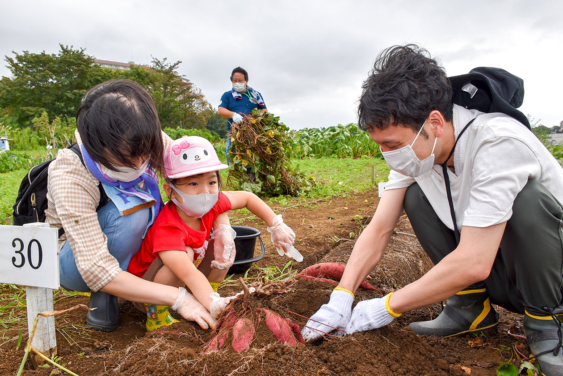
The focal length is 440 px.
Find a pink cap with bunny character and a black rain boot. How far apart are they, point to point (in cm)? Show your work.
Pink cap with bunny character: at (191, 158), depth ≈ 161.5 cm
Black rain boot: at (461, 315), depth ≈ 154.1 cm
Difference in the image plane ≈ 110.8 cm
Depth difference = 161.5 - 154.1 = 7.4 cm
Distance = √(difference in the image plane² + depth difference²) = √(110.8² + 7.4²) = 111.0 cm
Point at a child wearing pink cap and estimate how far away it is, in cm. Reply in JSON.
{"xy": [194, 227], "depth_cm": 177.3}
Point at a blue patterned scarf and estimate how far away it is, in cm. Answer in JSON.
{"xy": [128, 189], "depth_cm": 163.9}
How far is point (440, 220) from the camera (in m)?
1.53
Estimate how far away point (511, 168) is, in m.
1.25
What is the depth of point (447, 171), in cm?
145.9
